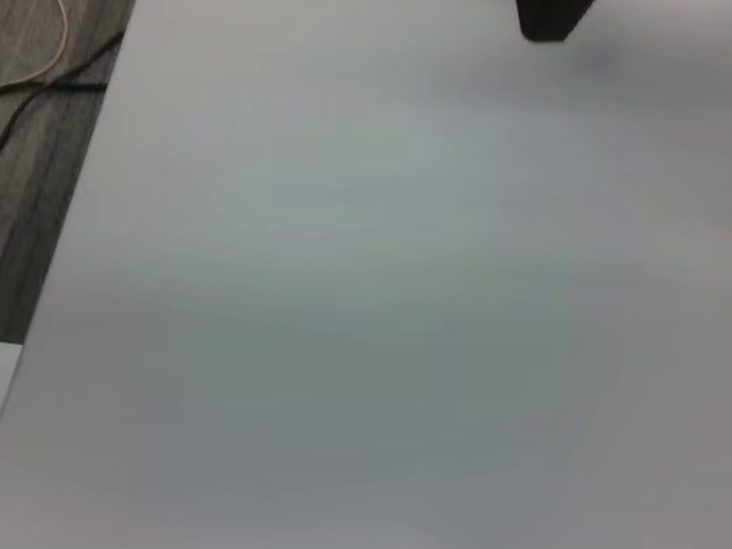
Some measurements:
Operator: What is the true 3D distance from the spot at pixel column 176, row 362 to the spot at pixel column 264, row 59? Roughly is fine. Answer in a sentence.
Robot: From the spot at pixel column 176, row 362 to the spot at pixel column 264, row 59 it is 4 inches.
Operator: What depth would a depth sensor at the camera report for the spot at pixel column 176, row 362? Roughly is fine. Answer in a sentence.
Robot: From the lens, the spot at pixel column 176, row 362 is about 9 inches away.
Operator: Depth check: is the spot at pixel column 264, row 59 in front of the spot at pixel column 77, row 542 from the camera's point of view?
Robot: no
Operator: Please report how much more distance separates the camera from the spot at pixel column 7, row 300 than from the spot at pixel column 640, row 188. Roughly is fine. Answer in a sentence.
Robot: The additional distance from the camera to the spot at pixel column 7, row 300, beyond the spot at pixel column 640, row 188, is 29 inches.
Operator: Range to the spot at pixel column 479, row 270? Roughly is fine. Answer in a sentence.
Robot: Relative to the camera, the spot at pixel column 479, row 270 sits at a depth of 10 inches.
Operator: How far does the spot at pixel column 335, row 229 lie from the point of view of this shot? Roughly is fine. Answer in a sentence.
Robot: From the viewpoint of this photo, the spot at pixel column 335, row 229 is 10 inches away.
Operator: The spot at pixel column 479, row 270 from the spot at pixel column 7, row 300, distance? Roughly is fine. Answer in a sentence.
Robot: A straight line from the spot at pixel column 479, row 270 to the spot at pixel column 7, row 300 would be 34 inches long.
